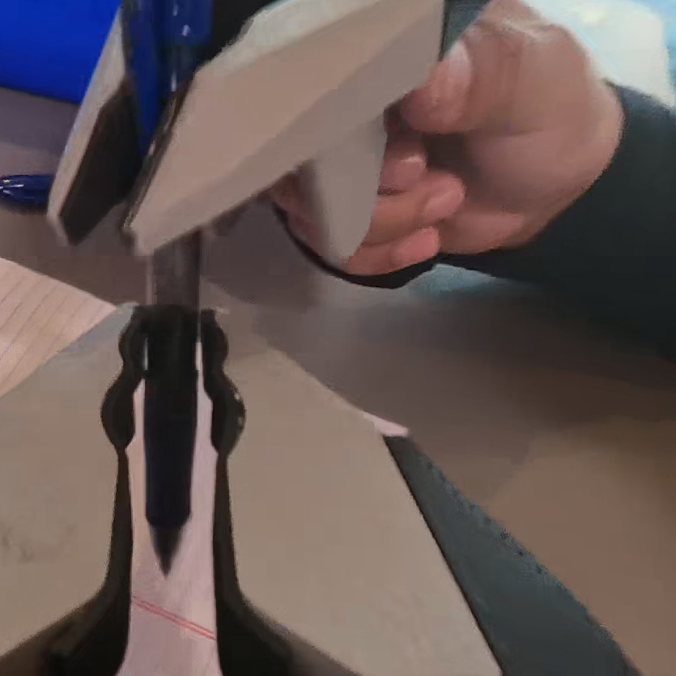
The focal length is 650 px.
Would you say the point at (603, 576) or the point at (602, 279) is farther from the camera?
the point at (602, 279)
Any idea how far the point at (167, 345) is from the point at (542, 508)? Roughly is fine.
18 cm
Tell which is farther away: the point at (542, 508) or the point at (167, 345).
the point at (542, 508)
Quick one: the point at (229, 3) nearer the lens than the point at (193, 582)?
yes
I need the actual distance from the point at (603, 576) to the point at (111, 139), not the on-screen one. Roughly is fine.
22 cm
